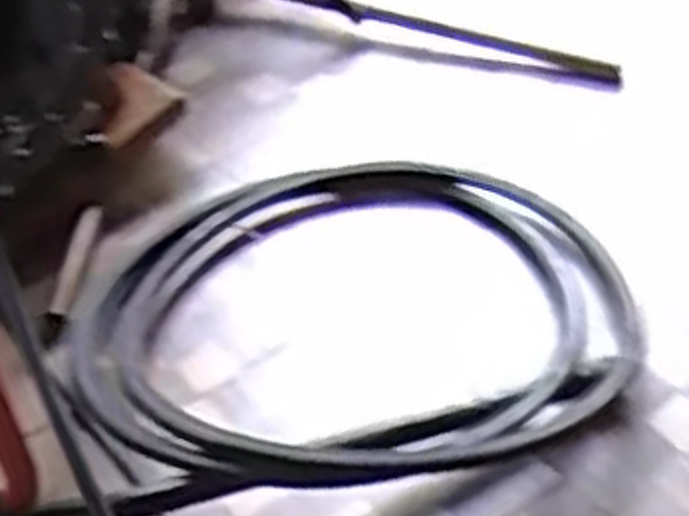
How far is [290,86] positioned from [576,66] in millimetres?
460

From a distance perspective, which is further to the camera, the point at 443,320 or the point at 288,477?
the point at 443,320

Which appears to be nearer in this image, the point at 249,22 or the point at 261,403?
the point at 261,403

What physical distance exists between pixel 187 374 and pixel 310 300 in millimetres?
198

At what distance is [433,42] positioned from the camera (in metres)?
2.078

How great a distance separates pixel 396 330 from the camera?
1.710 meters

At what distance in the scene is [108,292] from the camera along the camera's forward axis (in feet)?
5.709

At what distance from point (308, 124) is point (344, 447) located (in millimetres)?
755

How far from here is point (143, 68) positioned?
1996 millimetres

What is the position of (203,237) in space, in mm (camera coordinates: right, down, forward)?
(-199, -29, 1780)

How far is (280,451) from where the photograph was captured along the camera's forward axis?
1.404m

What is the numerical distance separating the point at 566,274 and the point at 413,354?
237 mm

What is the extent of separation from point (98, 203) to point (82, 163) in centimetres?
9.3

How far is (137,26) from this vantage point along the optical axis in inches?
78.78

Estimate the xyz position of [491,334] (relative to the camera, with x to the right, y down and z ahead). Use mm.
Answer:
(198, 103, 1685)

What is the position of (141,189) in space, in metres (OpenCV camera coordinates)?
(-0.301, -0.102, 1.877)

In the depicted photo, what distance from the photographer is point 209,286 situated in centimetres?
173.9

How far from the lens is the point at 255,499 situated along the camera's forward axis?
4.741ft

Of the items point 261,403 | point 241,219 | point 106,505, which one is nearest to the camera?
point 106,505

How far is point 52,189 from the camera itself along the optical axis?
1.740 metres

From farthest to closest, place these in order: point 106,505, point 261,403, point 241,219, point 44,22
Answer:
point 241,219 → point 261,403 → point 106,505 → point 44,22

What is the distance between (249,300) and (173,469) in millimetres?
373

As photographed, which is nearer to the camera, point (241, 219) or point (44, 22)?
point (44, 22)
